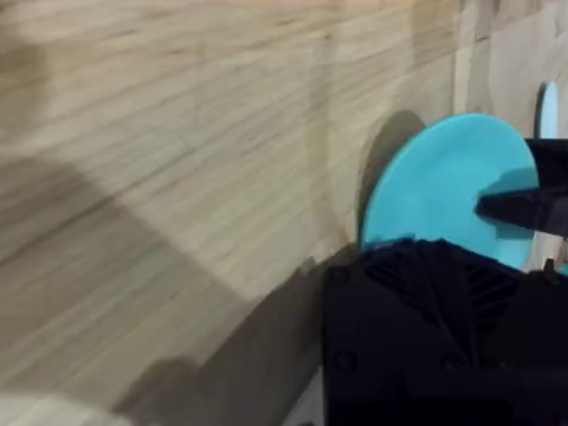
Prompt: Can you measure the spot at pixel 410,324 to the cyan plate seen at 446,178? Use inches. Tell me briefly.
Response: About 3.4 inches.

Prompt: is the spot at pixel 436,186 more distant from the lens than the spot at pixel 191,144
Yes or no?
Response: yes

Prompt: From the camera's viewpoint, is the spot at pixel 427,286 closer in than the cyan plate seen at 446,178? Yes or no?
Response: yes

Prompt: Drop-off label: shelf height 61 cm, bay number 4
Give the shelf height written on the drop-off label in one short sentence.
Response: The shelf height on the label is 61 cm.

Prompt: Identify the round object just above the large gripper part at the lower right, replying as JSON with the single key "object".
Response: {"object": "plate"}

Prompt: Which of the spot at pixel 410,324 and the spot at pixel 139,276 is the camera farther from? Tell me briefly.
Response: The spot at pixel 410,324, I'd say.

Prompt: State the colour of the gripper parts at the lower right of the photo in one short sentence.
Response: The gripper parts are black.

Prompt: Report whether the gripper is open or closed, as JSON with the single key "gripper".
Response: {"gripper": "open"}

